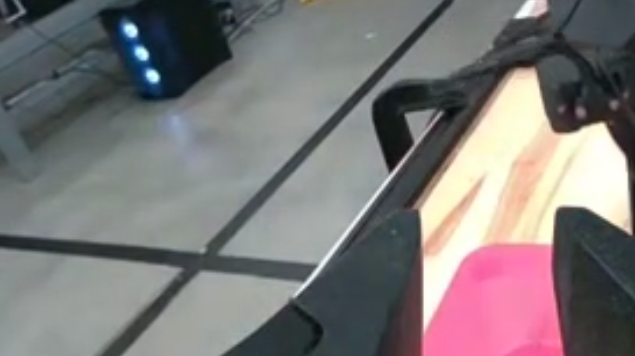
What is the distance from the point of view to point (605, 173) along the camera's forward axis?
551 millimetres

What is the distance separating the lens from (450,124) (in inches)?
26.68

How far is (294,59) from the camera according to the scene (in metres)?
3.723

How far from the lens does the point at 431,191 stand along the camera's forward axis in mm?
618

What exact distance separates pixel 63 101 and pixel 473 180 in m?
4.038

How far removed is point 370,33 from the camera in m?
3.624

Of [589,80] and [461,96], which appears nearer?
[589,80]

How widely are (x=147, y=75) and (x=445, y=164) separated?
3.395m

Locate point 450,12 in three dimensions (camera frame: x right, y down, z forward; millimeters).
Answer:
(620, -770, 3425)

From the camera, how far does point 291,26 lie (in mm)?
4178

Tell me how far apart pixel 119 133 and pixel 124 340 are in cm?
164.5

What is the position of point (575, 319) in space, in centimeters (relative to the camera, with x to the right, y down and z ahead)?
(3.2, 1.8, 9.2)

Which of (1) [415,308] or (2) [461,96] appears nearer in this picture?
(1) [415,308]

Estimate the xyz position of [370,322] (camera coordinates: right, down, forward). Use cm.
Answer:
(0.5, 1.3, 7.1)

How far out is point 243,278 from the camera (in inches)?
88.82

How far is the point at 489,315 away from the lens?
1.390ft

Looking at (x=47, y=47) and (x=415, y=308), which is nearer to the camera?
(x=415, y=308)

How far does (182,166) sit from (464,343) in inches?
108.77

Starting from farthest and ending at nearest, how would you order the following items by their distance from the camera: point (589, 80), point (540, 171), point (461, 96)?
point (461, 96), point (540, 171), point (589, 80)

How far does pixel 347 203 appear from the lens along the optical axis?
2.390 m

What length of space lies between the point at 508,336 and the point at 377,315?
381 millimetres

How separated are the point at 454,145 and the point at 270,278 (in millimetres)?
1590

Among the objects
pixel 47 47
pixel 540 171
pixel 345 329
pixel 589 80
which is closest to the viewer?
pixel 345 329
